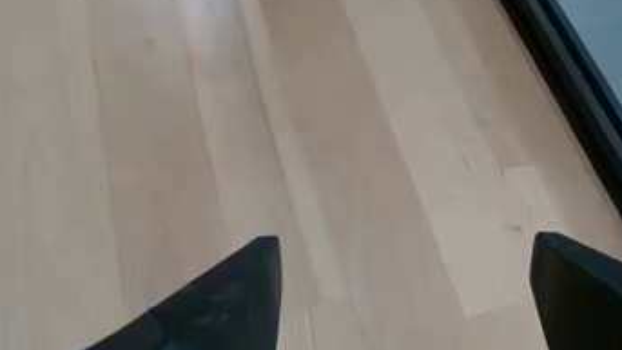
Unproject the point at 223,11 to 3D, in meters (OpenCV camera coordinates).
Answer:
(-0.049, -0.093, 0.339)

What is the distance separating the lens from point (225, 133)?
0.985ft

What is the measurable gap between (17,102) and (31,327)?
115 mm

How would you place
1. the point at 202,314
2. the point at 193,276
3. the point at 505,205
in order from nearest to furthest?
the point at 202,314 → the point at 193,276 → the point at 505,205

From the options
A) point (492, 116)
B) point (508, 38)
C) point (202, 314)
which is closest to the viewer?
point (202, 314)

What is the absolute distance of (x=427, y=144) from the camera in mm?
306

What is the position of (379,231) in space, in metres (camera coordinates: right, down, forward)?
(0.033, 0.027, 0.281)

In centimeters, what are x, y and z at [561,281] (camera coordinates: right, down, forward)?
(4.0, 1.7, 9.2)

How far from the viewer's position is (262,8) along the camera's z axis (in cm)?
34.3

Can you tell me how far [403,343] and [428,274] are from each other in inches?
1.36

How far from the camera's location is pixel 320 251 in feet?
0.898

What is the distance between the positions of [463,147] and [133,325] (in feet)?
0.840

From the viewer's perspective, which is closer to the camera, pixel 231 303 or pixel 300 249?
pixel 231 303

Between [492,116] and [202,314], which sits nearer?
[202,314]

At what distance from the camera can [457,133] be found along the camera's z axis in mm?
311

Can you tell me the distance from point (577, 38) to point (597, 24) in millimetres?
1405

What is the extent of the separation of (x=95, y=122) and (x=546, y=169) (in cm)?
23.1

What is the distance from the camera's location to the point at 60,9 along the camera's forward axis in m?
0.331

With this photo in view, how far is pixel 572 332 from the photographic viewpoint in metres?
0.089

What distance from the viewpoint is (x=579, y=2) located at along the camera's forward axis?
1582 millimetres

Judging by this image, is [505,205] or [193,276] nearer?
[193,276]

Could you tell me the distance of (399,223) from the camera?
28.3 centimetres

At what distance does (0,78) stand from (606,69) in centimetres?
150.5
